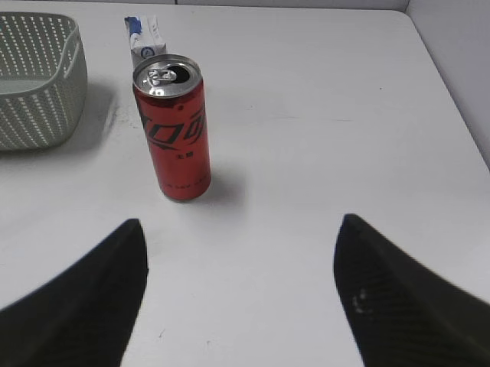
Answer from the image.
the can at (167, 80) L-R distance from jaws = 5.4 cm to the left.
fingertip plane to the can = 19.1 cm.
